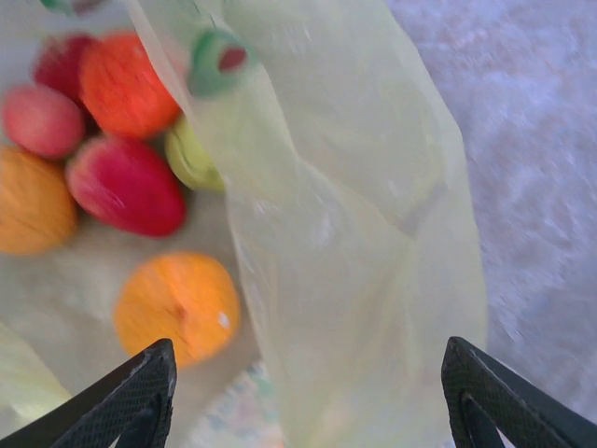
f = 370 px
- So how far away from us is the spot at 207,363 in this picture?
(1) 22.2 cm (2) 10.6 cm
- (1) 22.2 cm
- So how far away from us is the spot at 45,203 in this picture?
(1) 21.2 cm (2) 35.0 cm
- (1) 21.2 cm
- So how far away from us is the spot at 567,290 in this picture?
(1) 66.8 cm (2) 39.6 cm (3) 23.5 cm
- (3) 23.5 cm
